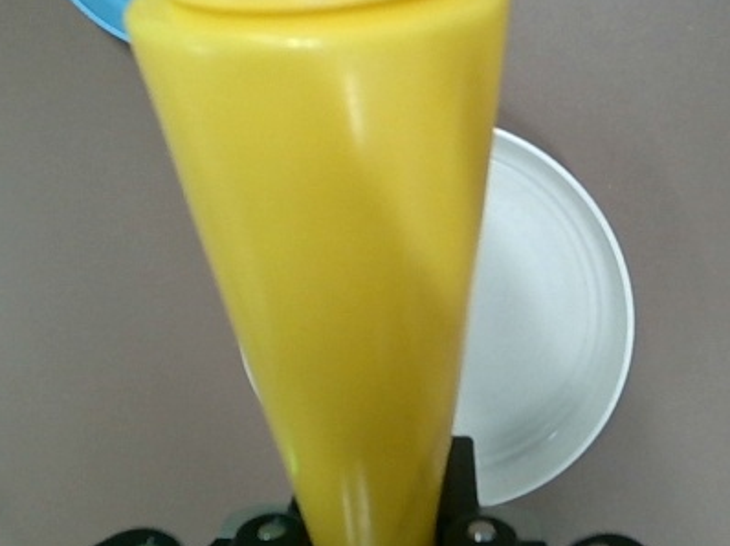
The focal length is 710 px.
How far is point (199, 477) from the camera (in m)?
0.399
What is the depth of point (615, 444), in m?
0.365
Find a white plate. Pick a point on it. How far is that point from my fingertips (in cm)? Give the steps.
Where the fingertips would meet: pixel (398, 479), depth ≈ 16.4 cm
White plate: pixel (553, 317), depth ≈ 35.2 cm
Forward = object depth - fingertip depth = 35.2 - 16.4 = 18.8 cm
Right of the fingertips ≈ 6.4 cm
Down from the fingertips ≈ -1.2 cm
Total distance = √(forward² + right² + down²) = √(18.8² + 6.4² + (-1.2)²) = 19.9 cm
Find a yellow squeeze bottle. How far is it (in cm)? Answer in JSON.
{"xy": [316, 26], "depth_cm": 6.9}
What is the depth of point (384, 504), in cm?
10.7
